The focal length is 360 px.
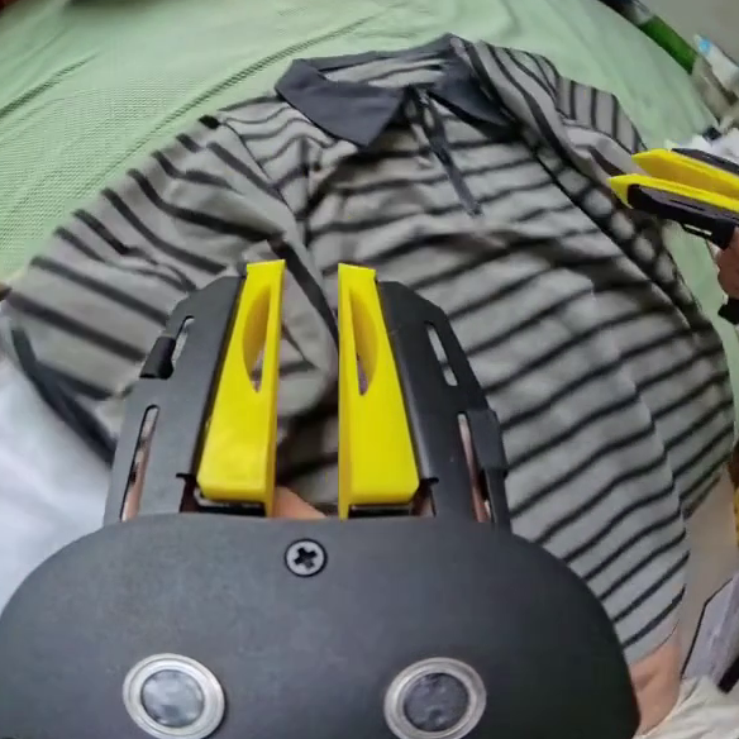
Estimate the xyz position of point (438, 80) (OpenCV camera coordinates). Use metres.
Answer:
(0.106, -0.362, 0.356)

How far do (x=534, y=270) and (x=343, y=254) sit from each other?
0.658 feet

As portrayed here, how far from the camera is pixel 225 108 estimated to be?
32.8 centimetres

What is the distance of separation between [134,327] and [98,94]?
44.0 cm

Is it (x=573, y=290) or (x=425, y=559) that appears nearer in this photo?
(x=425, y=559)

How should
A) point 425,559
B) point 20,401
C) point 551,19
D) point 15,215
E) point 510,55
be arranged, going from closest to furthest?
point 425,559, point 20,401, point 15,215, point 510,55, point 551,19

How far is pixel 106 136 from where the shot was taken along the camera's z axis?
302 millimetres

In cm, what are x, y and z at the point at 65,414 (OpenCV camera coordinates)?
(-20.3, 4.3, 18.7)

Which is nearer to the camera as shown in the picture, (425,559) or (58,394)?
(425,559)

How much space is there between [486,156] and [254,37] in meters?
0.415

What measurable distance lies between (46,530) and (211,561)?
22.7 cm

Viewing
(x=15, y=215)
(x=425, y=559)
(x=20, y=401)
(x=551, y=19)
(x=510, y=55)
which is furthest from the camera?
(x=551, y=19)

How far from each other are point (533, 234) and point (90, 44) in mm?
832

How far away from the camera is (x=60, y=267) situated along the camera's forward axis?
0.634ft

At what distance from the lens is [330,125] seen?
32.8 cm

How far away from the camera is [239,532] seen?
0.055 metres

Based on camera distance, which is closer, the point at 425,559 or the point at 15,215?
the point at 425,559

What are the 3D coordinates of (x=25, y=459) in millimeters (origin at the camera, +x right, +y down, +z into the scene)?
(-221, 78, 165)

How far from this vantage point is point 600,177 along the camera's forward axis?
0.338 metres

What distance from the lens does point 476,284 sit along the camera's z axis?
1.101 ft

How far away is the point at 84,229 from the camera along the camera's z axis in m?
0.219

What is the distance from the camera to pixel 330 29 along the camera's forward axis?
1.291 feet

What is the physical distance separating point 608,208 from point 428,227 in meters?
0.234
